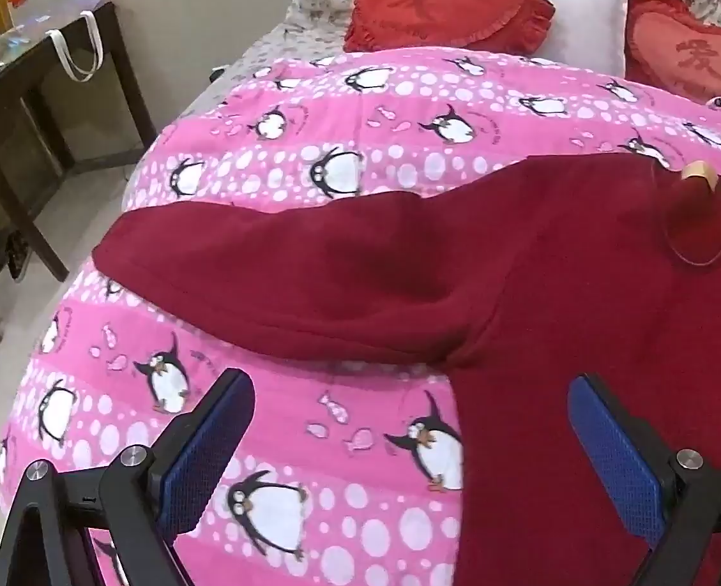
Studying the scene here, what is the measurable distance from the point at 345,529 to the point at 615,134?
392mm

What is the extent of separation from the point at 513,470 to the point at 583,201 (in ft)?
0.680

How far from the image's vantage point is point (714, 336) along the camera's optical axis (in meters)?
0.198

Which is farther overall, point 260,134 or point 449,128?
point 260,134

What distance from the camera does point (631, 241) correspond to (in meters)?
0.231

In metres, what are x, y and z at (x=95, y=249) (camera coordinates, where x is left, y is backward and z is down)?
(0.290, -0.356, -0.042)

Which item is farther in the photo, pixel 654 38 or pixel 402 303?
pixel 654 38

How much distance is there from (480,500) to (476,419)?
0.050 meters

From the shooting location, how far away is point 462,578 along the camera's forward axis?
168 mm

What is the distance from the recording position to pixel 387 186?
0.331 meters

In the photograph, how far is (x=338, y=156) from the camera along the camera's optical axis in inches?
13.58

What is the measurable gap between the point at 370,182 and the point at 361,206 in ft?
0.202

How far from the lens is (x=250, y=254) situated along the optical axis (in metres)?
0.296

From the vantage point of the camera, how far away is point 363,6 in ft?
2.184

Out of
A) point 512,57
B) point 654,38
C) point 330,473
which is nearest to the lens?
point 330,473

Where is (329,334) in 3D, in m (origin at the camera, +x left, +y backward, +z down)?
(0.020, -0.248, 0.026)

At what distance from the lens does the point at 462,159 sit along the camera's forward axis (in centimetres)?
31.3

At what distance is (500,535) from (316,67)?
686 millimetres

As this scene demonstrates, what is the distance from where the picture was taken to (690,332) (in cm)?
20.5

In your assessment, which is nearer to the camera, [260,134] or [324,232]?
[324,232]

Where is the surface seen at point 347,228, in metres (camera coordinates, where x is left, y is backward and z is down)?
(0.010, -0.278, -0.045)

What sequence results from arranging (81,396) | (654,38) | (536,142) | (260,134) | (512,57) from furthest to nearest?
(654,38), (512,57), (260,134), (536,142), (81,396)

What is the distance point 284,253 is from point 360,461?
0.516 feet
